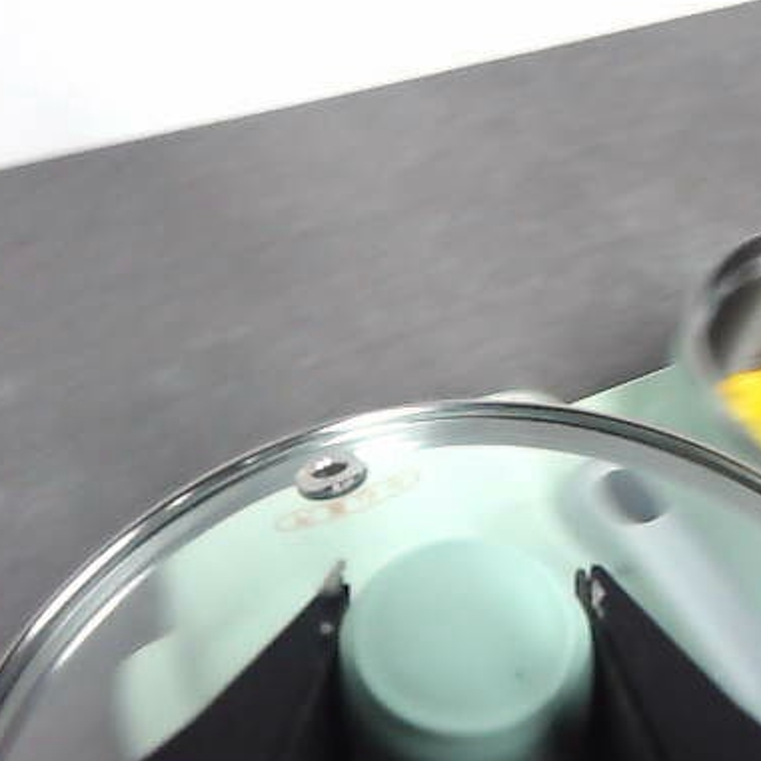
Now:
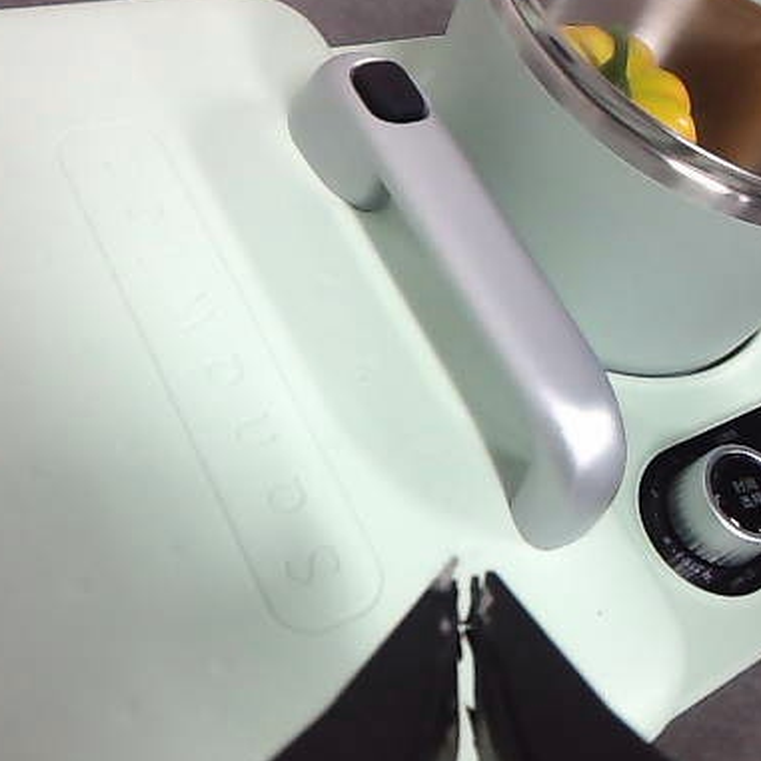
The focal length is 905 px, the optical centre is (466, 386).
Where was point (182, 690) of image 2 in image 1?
out of view
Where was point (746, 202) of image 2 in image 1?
out of view
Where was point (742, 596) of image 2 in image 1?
out of view
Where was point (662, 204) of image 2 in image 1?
out of view
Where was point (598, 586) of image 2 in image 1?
out of view
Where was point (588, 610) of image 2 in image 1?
out of view
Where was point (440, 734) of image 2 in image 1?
on the gripper
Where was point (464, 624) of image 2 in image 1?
on the gripper
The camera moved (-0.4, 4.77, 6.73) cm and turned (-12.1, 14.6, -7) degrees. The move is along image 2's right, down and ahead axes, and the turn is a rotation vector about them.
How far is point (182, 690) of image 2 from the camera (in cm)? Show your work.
Match in image 1: out of view, so can't triangulate
Estimated depth ≈ 18.4 cm
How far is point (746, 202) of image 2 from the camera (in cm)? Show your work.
Match in image 1: out of view, so can't triangulate
Estimated depth ≈ 24.2 cm
